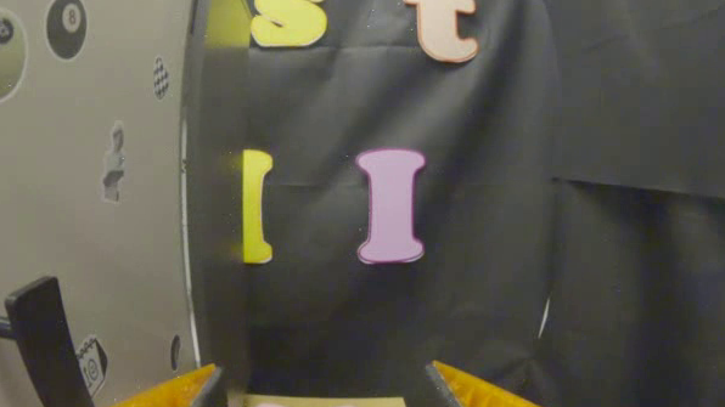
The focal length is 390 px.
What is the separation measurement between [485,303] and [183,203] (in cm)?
80.7

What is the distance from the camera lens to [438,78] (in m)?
0.881

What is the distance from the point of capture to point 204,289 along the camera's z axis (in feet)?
1.396

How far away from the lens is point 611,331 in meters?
0.703

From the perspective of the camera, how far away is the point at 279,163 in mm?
885

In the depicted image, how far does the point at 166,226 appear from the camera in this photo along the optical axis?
0.366m

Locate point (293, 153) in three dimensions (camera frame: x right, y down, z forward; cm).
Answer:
(-15.6, -13.2, 88.6)

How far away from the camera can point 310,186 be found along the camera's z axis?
2.947 feet

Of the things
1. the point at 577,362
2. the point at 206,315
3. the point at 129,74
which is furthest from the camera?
the point at 577,362

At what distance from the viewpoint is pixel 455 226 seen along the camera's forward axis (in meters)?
0.931

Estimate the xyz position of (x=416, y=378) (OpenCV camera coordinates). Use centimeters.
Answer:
(16.3, 55.7, 98.7)

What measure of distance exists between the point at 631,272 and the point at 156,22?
934 millimetres

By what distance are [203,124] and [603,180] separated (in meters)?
0.772

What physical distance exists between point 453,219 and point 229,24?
69.1 centimetres

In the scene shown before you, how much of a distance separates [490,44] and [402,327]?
849 millimetres

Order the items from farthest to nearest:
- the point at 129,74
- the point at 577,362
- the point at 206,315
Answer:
the point at 577,362 → the point at 206,315 → the point at 129,74

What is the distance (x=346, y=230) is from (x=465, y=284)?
342mm

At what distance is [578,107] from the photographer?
30.99 inches

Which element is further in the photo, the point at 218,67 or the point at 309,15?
the point at 309,15

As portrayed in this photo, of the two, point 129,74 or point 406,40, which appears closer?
point 129,74

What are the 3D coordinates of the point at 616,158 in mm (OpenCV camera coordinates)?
(537, -113, 691)

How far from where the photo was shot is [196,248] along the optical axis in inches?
16.26
